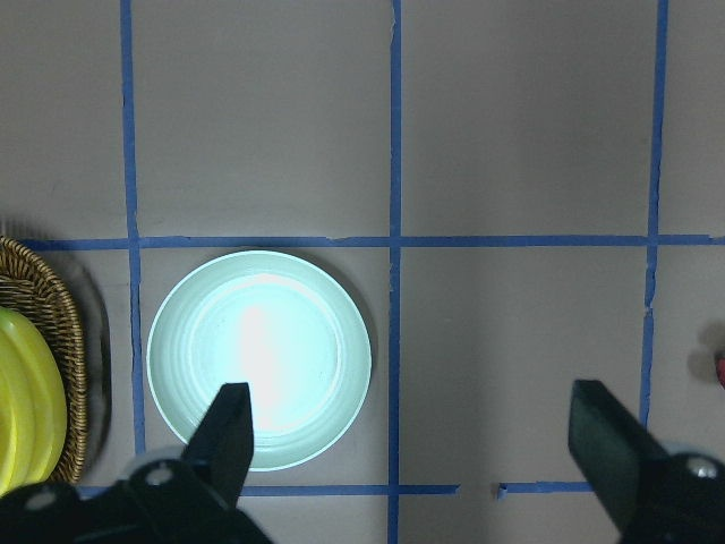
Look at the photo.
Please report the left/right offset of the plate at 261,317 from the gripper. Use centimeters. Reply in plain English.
Centering the tool tip on the plate at 261,317 calls for a sideways translation of 11.9 centimeters left.
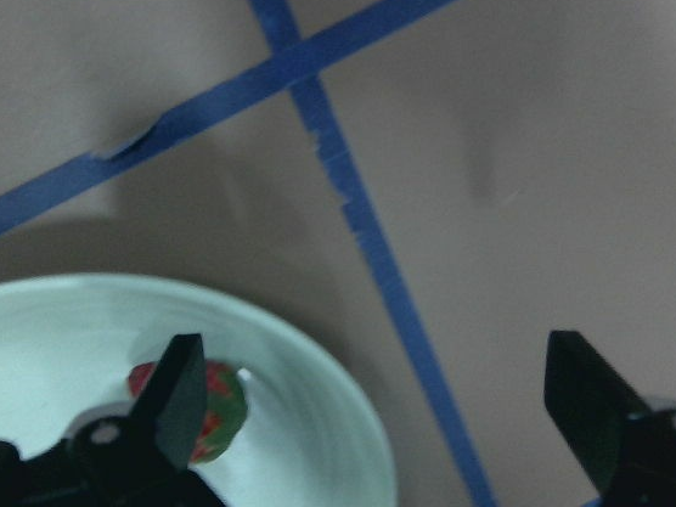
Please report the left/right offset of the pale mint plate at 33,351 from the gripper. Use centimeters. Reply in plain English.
Centering the tool tip on the pale mint plate at 33,351 calls for a sideways translation of 10.1 centimeters left.
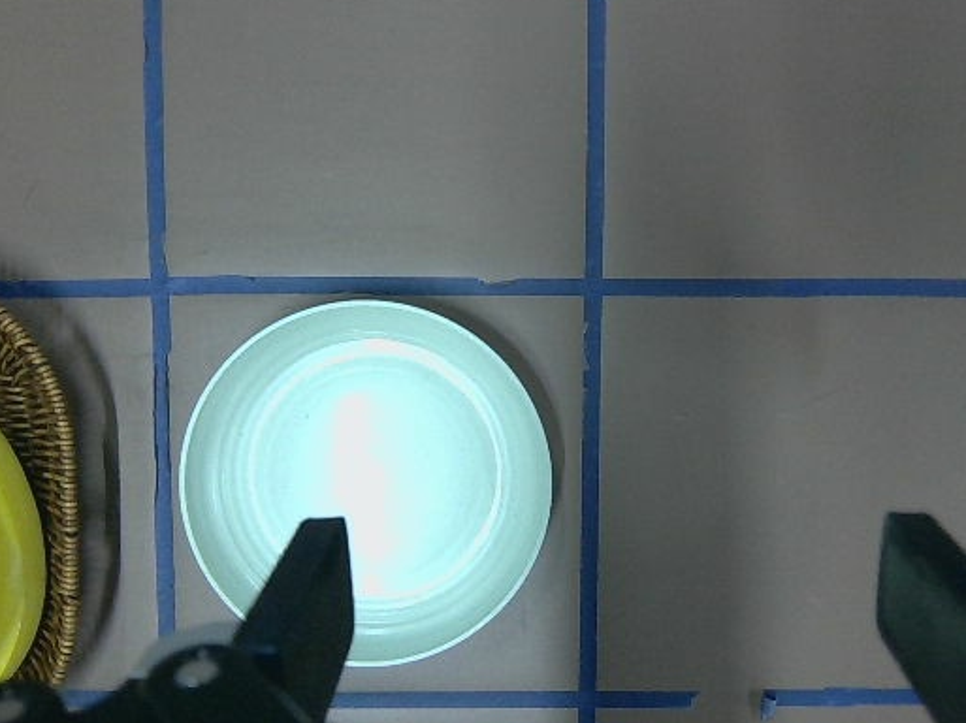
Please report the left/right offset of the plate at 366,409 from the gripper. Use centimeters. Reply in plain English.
Centering the tool tip on the plate at 366,409 calls for a sideways translation of 11.9 centimeters left.
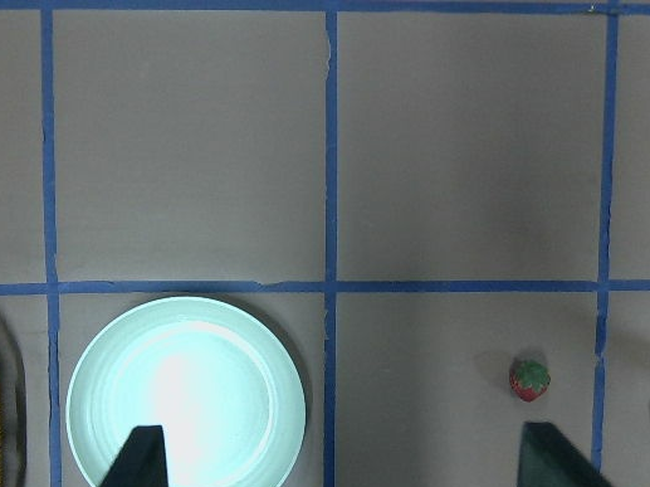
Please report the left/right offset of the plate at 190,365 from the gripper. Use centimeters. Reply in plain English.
Centering the tool tip on the plate at 190,365 calls for a sideways translation of 11.2 centimeters left.
